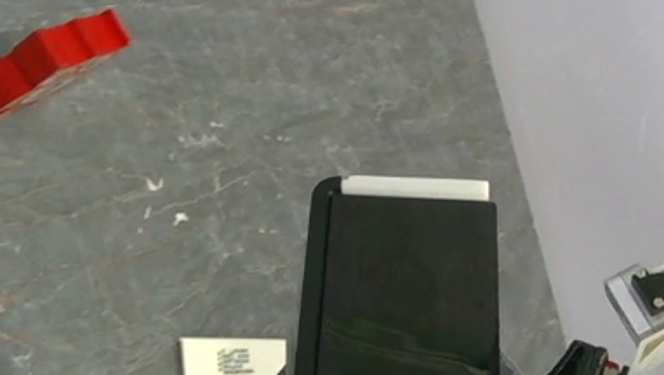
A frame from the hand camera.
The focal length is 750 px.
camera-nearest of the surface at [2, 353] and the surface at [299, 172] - The surface at [2, 353].
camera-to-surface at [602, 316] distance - 820 mm.
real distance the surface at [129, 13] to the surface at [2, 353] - 223 mm.
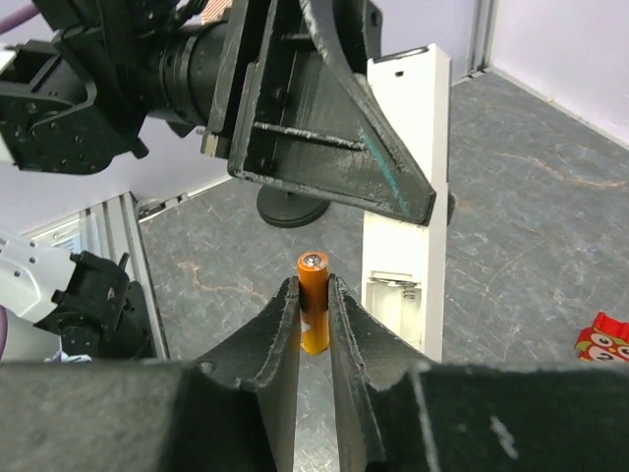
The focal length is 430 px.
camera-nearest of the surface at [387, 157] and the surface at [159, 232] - The surface at [387, 157].
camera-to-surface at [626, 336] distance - 379 mm.
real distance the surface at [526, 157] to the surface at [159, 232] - 577 mm.
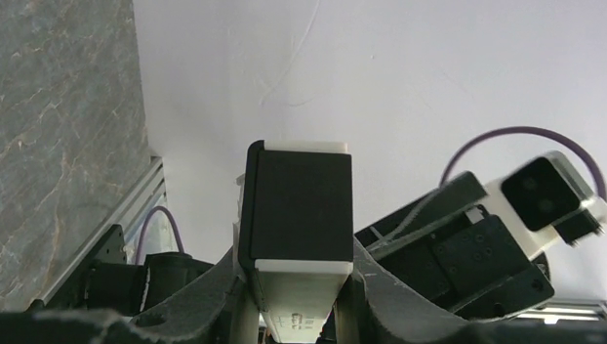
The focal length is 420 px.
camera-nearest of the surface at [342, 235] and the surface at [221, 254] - The surface at [342, 235].
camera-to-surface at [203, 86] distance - 709 mm.
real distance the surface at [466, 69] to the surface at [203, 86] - 439 mm.
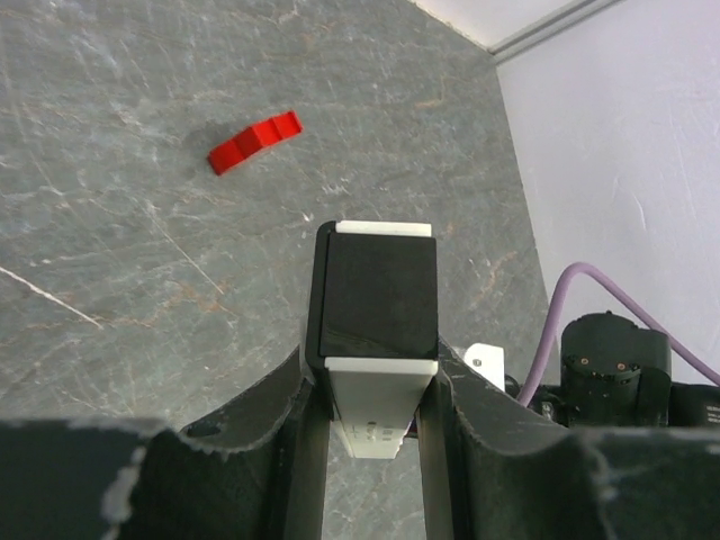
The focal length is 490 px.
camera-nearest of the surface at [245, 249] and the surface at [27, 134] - The surface at [27, 134].
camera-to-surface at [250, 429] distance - 72 mm.
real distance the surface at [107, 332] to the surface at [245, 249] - 124 mm.
